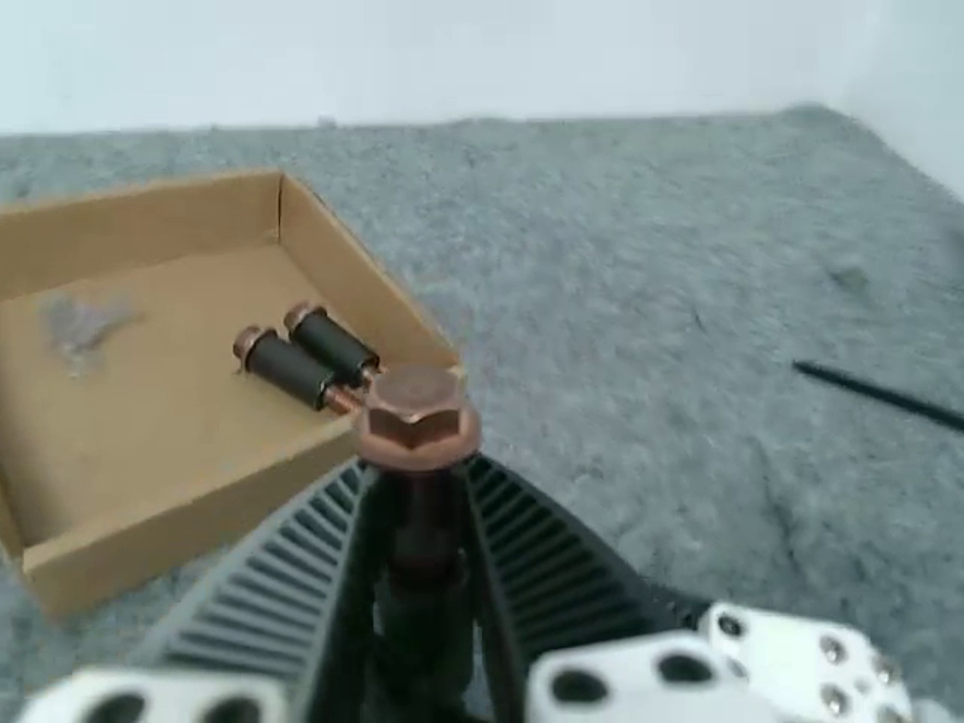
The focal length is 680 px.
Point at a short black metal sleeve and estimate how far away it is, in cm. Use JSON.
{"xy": [276, 360], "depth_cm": 26.2}
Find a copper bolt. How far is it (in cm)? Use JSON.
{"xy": [416, 425], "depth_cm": 10.8}
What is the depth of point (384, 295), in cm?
28.5
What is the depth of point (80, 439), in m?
0.247
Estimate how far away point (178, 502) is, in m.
0.203
